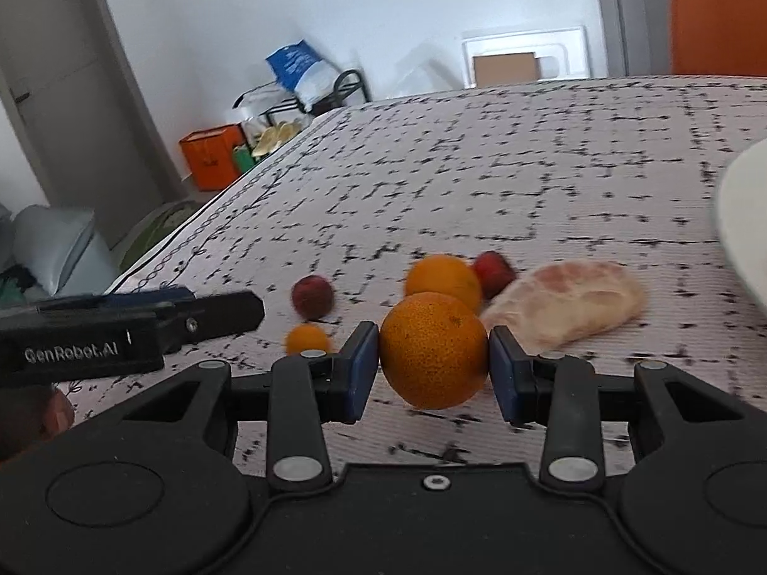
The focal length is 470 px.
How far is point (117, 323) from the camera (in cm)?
12.9
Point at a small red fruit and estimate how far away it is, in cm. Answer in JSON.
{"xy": [313, 298], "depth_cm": 25.2}
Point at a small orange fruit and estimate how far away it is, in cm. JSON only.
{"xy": [435, 361], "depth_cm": 12.3}
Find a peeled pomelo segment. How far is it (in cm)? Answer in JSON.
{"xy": [557, 304], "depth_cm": 20.3}
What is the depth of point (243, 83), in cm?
218.9
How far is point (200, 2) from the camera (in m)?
1.970
